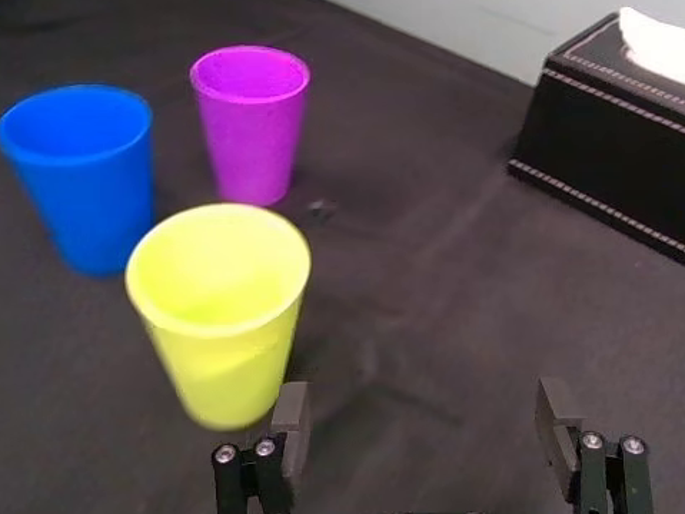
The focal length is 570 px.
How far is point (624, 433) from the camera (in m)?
0.27
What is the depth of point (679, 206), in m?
0.35
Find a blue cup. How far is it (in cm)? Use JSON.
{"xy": [75, 142], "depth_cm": 29.0}
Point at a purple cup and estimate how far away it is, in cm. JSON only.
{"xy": [249, 88], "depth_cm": 35.1}
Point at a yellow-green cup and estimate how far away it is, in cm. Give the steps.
Location: (215, 278)
Opposite edges: (184, 406), (234, 205)
Apparent span = √((234 − 184)² + (406 − 205)²) = 207 px
Physical span ≈ 8.7 cm
Depth = focal length × physical span / apparent span = 570 × 8.7 / 207 = 24.0 cm
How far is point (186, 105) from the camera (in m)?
0.43
